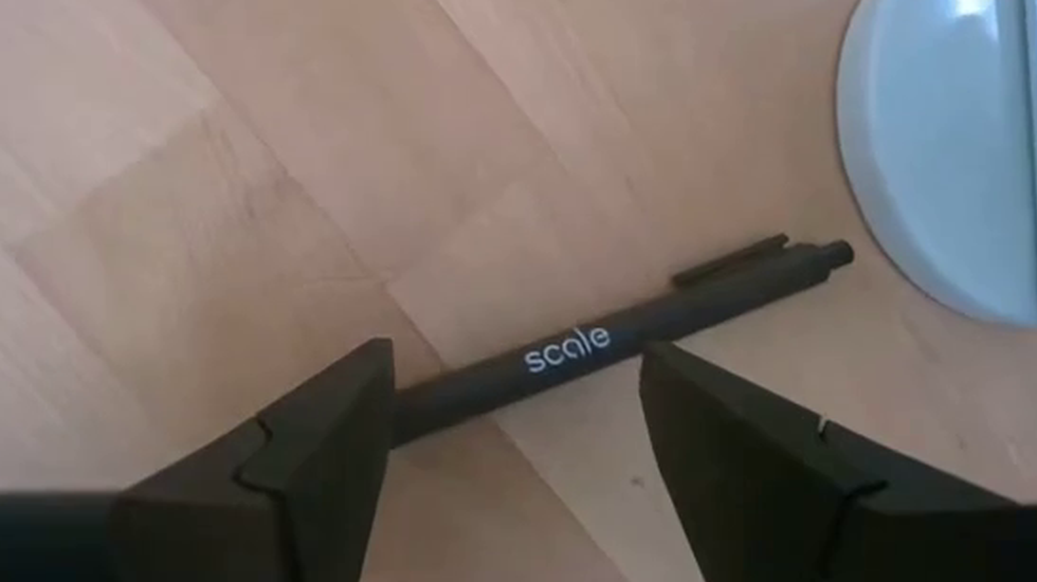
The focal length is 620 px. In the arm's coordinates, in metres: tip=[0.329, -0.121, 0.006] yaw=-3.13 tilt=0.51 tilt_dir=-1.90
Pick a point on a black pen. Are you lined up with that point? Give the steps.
Black pen: at (622, 336)
Going straight down, the gripper lands at: (514, 378)
Gap right in the image ≈ 0.022 m
Gap up in the image ≈ 0.009 m
Image right, in the arm's axes = (cos(yaw), sin(yaw)) = (cos(-3.13), sin(-3.13)) = (-1.000, -0.012)
Image up, in the arm's axes = (-sin(yaw), cos(yaw)) = (0.012, -1.000)
Move = gap right × image right + gap up × image up = 0.022 × (-1.000, -0.012) + 0.009 × (0.012, -1.000) = (-0.022, -0.009) m
Target = tip + move = (0.329, -0.121) + (-0.022, -0.009) = (0.307, -0.130) m
Distance to move = √((-0.022)² + (-0.009)²) = 0.024 m
Lined up (within 0.02 m)? 0.024 ≥ 0.02, so no
